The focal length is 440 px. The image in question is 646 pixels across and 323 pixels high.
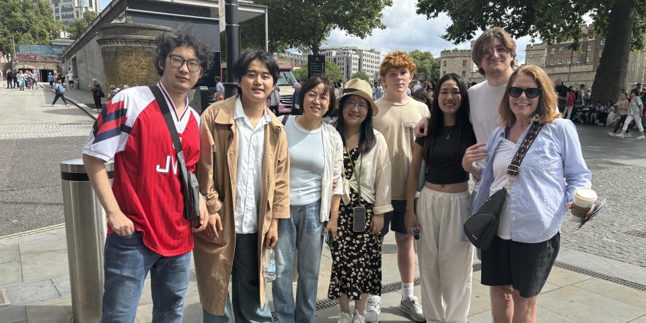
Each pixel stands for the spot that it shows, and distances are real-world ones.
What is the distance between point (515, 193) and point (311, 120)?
132 centimetres

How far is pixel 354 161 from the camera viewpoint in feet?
10.5

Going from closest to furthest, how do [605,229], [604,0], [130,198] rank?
[130,198]
[605,229]
[604,0]

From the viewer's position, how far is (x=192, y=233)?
2439mm

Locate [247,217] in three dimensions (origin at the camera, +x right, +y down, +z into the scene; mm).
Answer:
(-453, 332, 2645)

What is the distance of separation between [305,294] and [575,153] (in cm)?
182

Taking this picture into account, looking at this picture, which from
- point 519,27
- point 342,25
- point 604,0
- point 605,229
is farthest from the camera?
point 342,25

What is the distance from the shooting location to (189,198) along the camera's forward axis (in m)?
2.27

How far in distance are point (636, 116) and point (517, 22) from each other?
7.40 metres

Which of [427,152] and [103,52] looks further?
[103,52]

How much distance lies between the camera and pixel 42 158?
10.2 metres

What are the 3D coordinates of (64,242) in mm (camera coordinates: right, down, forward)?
(-2956, 926, 5055)

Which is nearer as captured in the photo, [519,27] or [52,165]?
[52,165]

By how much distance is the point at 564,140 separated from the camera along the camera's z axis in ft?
7.86

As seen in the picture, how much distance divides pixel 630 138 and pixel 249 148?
17.7 metres

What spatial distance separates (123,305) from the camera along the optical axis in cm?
215

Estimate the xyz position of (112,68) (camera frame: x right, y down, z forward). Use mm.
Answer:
(-9469, -4197, 19922)

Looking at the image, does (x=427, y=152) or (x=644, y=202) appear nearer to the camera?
(x=427, y=152)

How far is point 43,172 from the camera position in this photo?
8852mm

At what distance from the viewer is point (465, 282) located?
10.3 feet

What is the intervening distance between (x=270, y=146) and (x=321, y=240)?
80cm

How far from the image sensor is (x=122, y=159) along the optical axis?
2105 millimetres

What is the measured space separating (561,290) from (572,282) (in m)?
0.25
